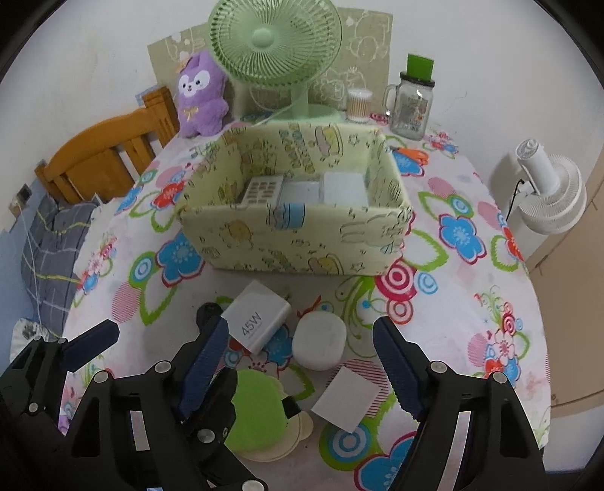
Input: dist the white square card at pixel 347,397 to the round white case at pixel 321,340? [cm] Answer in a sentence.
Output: Between the white square card at pixel 347,397 and the round white case at pixel 321,340, the distance is 5.6 cm.
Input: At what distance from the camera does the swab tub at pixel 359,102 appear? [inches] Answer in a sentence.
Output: The swab tub at pixel 359,102 lies at roughly 16.0 in from the camera.
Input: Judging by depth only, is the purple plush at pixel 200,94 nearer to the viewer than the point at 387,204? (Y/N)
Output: N
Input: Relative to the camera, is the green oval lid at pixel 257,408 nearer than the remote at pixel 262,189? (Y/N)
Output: Y
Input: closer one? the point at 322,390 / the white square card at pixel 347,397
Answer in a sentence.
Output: Of the two, the point at 322,390 and the white square card at pixel 347,397, the one nearest the camera is the white square card at pixel 347,397.
